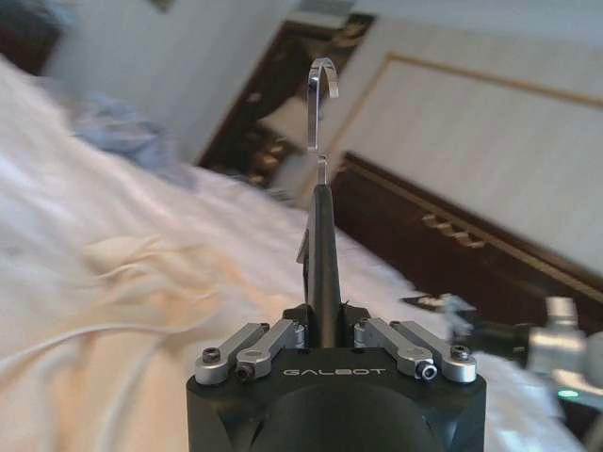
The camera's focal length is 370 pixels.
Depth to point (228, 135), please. about 3.88 m
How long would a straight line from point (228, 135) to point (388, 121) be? about 1.88 m
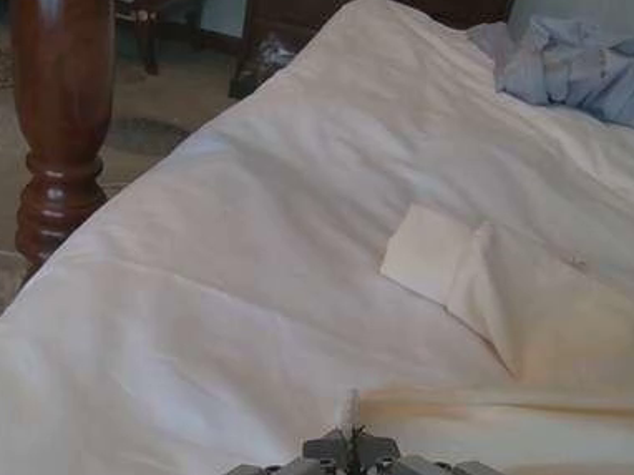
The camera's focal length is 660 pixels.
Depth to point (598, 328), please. about 0.41 m
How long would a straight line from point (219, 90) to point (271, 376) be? about 2.83 m
